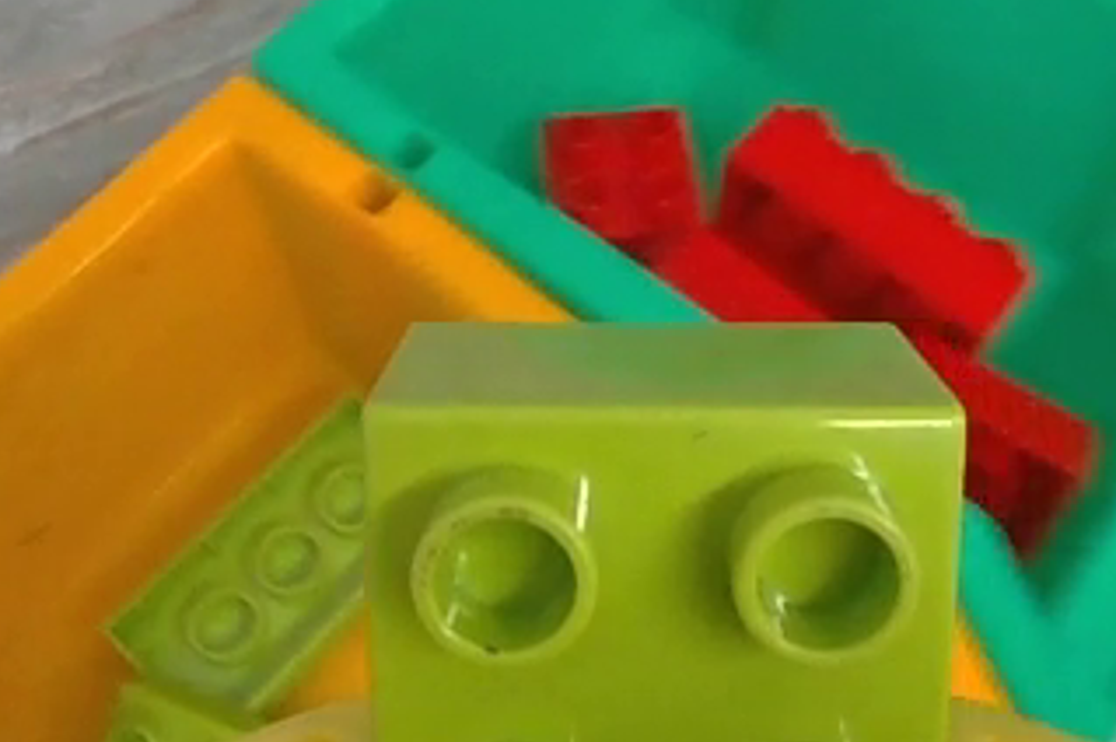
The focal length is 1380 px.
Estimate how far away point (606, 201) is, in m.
0.285
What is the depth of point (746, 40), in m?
0.325
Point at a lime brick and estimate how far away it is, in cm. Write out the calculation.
Position in the image: (666, 547)
Edges: (376, 715), (946, 715)
Size in the image = 946 − 376 = 570 px
Physical size ≈ 3.0 cm
Distance from the camera = focal length × physical size / size in the image = 1380 × 3.0 / 570 = 7.3 cm
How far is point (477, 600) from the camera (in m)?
0.071
